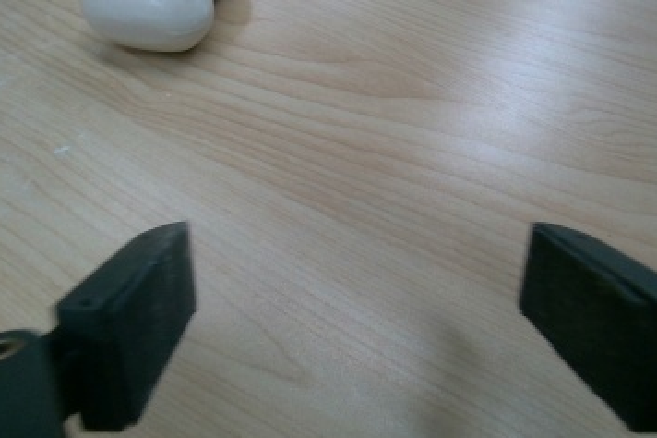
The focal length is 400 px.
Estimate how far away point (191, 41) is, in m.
0.161
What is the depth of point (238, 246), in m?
0.127
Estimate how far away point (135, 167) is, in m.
0.140
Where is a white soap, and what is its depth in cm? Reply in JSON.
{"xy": [154, 24], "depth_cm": 15.2}
